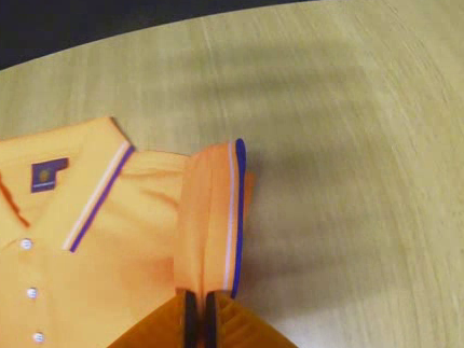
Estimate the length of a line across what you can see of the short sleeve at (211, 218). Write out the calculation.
True size ~ 3.2 cm
Endpoints: (178, 214), (243, 223)
Size in the image = sqrt((243 - 178)**2 + (223 - 214)**2) = 66 px
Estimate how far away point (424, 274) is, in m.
0.195
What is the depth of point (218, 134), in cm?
28.1
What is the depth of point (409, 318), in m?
0.182
